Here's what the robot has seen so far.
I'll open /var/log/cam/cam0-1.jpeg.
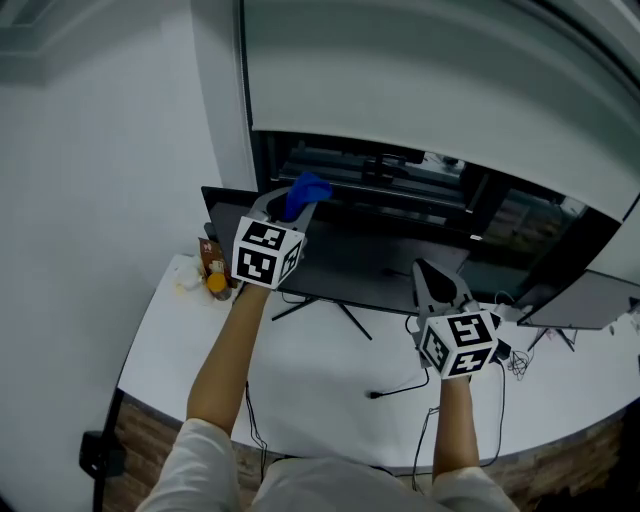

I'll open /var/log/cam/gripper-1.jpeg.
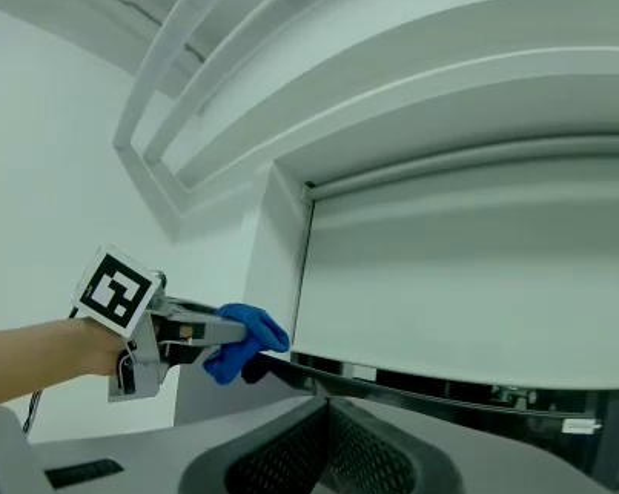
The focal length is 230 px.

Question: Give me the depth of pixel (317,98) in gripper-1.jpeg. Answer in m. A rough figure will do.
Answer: 0.78 m

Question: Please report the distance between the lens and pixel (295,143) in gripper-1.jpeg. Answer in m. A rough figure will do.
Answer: 0.78 m

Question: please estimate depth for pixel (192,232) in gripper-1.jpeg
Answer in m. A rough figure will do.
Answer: 1.17 m

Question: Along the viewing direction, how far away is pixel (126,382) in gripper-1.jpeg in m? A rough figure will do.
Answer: 0.20 m

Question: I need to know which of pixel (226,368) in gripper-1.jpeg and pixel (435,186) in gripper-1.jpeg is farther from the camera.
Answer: Pixel (435,186) in gripper-1.jpeg

